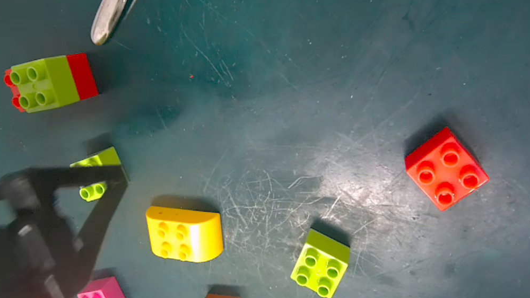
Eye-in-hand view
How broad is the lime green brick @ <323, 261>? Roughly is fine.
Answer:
0.03m.
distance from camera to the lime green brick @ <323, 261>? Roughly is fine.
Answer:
0.24m.
